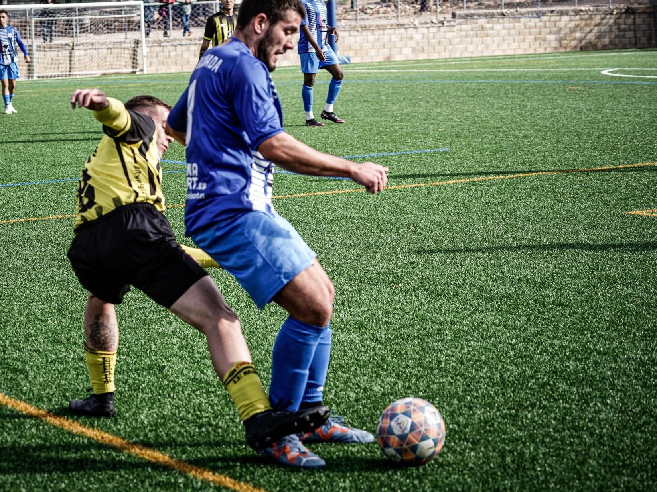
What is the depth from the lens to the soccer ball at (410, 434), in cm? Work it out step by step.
Edges: (376, 432), (445, 432)
Physical size across the line of sight ≈ 26.0 cm
Size in pixels = 445 - 376 = 69 px
Focal length ≈ 940 px
Distance = focal length * physical size / size in pixels = 940 * 26.0 / 69 = 354.2 cm
